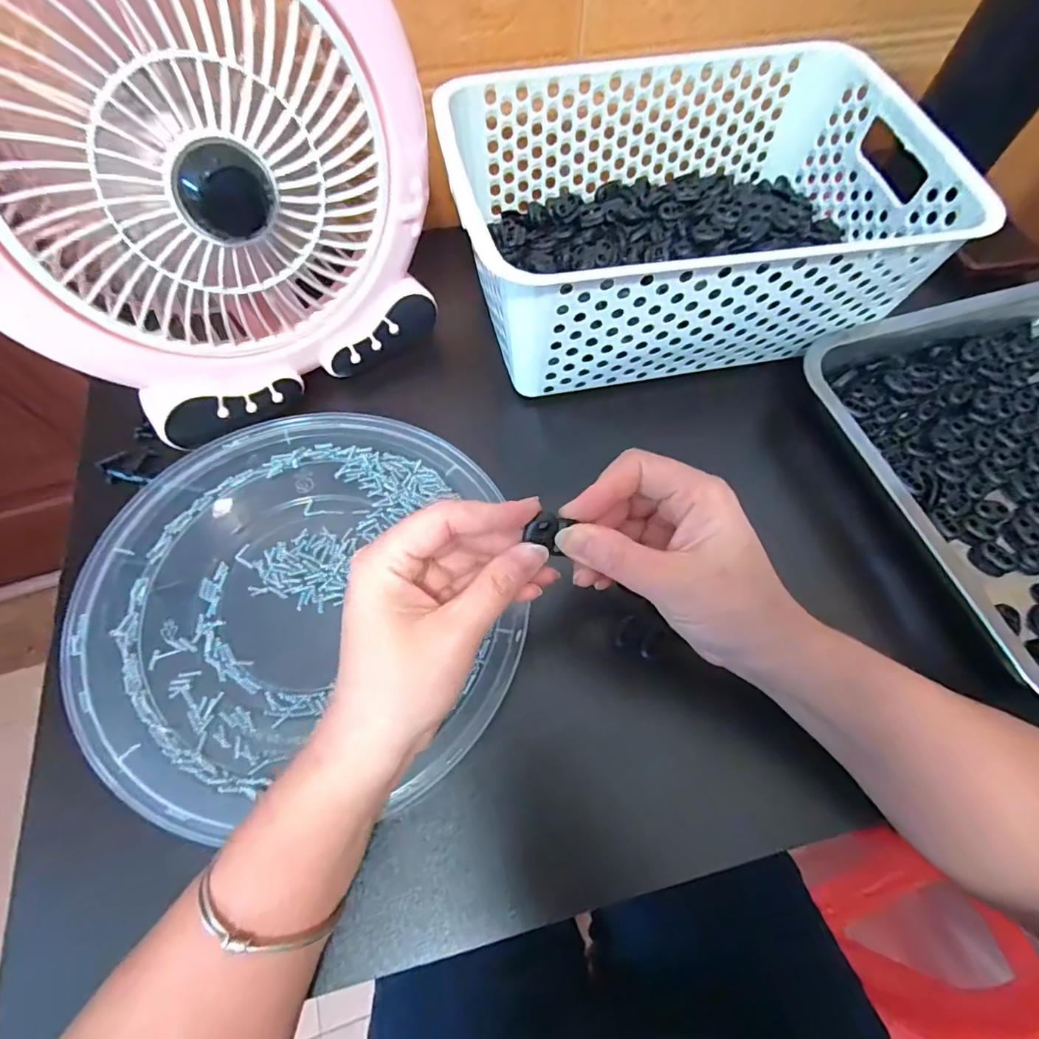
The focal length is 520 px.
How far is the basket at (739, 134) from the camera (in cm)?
38.0
